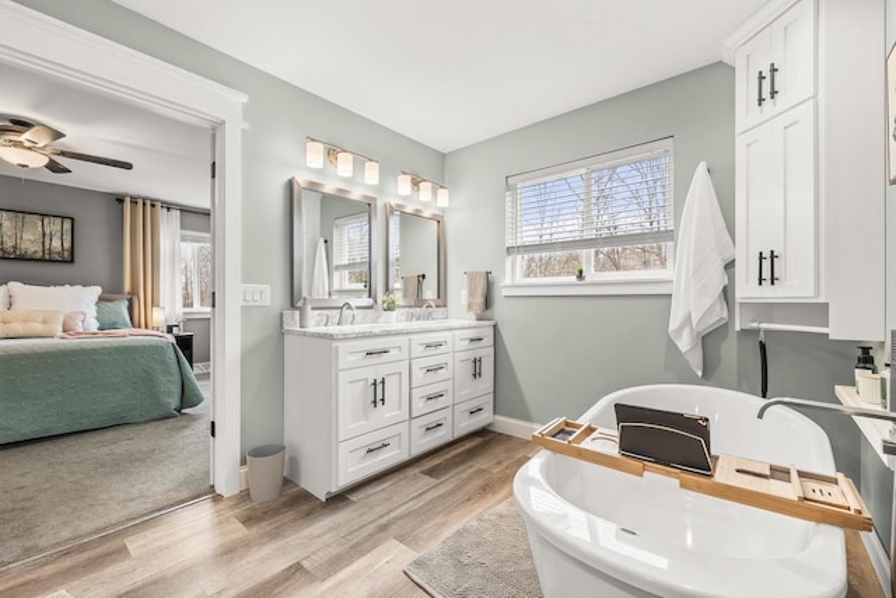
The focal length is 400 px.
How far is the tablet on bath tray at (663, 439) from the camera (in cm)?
122.9
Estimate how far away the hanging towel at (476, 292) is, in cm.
337.3
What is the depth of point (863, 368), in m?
1.582
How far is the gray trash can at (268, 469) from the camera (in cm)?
217.2
